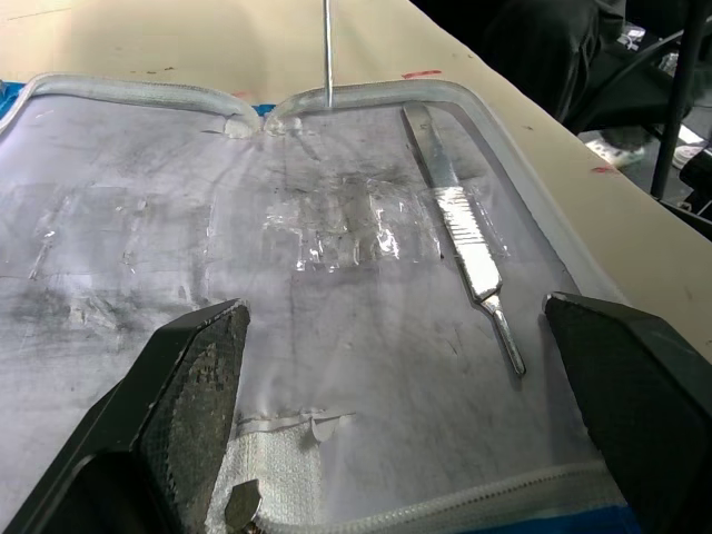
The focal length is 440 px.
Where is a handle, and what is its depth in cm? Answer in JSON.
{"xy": [491, 305], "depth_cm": 10.4}
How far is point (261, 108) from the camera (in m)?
0.172
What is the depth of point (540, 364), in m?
0.093
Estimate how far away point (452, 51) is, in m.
0.224
